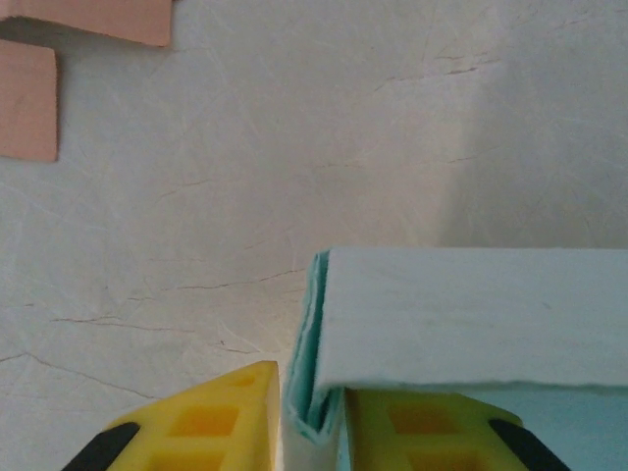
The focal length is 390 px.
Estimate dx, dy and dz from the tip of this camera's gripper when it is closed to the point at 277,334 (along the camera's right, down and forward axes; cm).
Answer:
(-1.1, -0.2, 3.7)

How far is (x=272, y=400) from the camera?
0.076 m

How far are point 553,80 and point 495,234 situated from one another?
5.1 cm

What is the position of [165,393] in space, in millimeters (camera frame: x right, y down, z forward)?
(-50, 55, 133)

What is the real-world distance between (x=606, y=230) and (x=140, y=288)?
15.5cm

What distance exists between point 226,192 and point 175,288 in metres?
0.037

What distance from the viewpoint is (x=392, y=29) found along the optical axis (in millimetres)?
119

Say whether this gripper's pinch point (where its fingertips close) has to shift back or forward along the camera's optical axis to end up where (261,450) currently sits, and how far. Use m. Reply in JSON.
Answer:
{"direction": "back", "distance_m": 0.031}

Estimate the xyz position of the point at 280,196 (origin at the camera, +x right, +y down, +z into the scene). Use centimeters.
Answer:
(-0.9, -1.3, 12.5)

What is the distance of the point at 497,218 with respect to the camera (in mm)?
124

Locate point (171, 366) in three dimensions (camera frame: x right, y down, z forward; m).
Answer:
(-0.047, 0.045, 0.132)

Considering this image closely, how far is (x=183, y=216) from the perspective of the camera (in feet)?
0.414

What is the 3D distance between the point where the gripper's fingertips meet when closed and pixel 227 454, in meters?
0.039

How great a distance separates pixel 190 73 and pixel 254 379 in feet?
0.311

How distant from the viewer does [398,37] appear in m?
0.119

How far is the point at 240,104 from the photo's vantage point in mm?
122

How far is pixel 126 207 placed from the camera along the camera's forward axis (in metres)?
0.126

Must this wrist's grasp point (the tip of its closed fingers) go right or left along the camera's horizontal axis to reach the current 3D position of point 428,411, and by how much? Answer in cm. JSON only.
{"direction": "right", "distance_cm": 2.1}

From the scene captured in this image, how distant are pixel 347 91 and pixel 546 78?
62mm

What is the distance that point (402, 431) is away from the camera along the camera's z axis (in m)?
0.066

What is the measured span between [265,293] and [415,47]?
0.092 meters

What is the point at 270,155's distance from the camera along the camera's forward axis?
0.405ft
